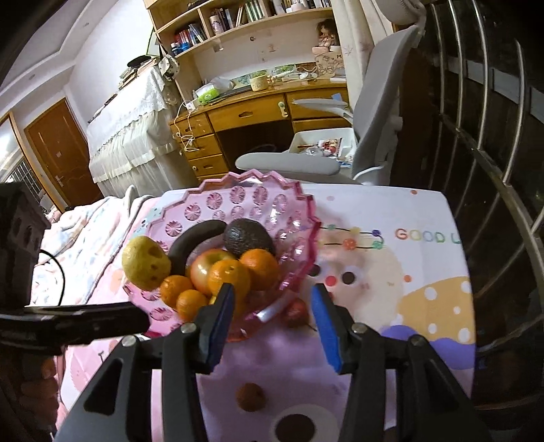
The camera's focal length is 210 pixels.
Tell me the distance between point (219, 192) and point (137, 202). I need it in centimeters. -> Approx. 74.9 centimeters.
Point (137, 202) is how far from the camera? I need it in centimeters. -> Approx. 83.7 centimeters.
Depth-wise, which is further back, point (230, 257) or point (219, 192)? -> Point (219, 192).
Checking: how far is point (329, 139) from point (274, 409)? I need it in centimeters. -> Approx. 85.7 centimeters.
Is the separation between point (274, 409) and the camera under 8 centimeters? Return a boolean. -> False
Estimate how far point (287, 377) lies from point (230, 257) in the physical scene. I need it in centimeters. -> Approx. 15.1 centimeters.
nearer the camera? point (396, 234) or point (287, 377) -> Point (287, 377).
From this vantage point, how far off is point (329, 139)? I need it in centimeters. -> Approx. 76.2 centimeters.
